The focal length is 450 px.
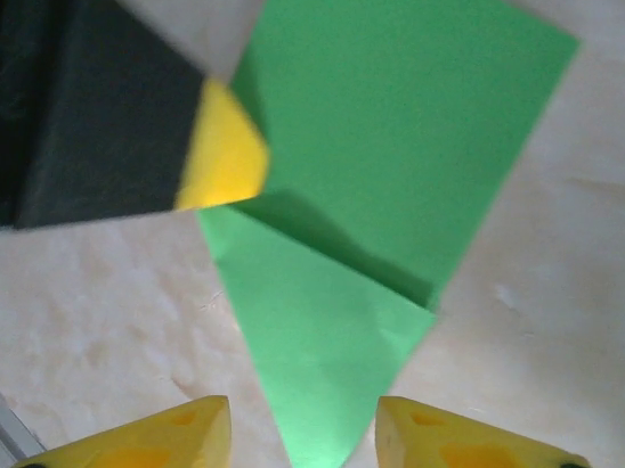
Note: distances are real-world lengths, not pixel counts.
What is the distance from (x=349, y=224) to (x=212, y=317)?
0.249ft

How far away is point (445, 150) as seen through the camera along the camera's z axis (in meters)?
0.16

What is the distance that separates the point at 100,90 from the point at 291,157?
89 mm

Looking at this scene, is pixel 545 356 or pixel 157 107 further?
pixel 545 356

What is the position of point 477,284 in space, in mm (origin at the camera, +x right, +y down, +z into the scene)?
(58, 18, 159)

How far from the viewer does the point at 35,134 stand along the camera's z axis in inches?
3.77

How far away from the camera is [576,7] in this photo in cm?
15.3

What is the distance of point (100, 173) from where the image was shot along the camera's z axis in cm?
10.1

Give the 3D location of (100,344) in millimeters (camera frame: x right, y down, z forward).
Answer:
(-107, 56, 221)

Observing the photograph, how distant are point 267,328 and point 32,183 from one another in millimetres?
109

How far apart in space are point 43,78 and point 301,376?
0.13 meters

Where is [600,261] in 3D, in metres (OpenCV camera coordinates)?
(0.093, 0.009, 0.146)

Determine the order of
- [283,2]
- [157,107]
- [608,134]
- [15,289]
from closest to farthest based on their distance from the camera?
[157,107], [608,134], [283,2], [15,289]

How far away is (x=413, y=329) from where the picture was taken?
0.542ft

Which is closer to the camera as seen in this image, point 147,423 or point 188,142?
point 147,423

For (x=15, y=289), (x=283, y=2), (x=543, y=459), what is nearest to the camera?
(x=543, y=459)

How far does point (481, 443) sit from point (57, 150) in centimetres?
10.0

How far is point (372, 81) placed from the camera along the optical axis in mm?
171

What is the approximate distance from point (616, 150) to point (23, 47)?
0.17m

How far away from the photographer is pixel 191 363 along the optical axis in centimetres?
20.1

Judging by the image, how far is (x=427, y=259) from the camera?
0.17 meters

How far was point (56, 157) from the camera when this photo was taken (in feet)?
0.31

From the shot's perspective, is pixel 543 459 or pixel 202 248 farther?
pixel 202 248
